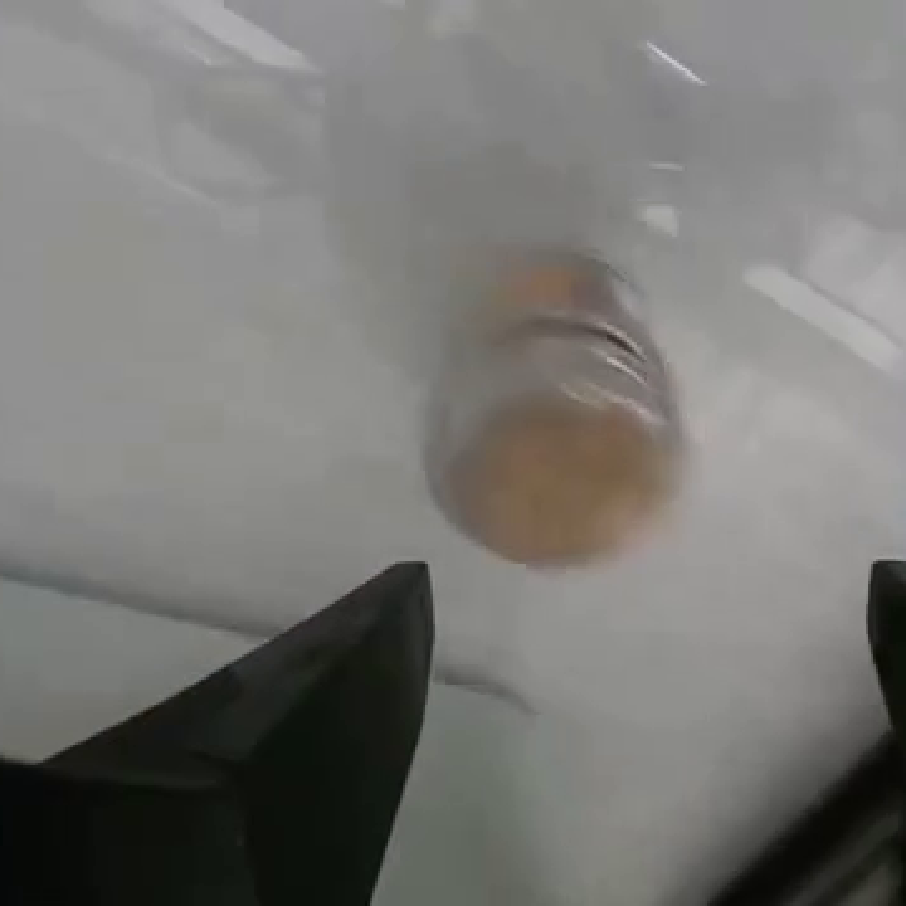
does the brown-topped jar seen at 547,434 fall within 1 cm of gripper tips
No
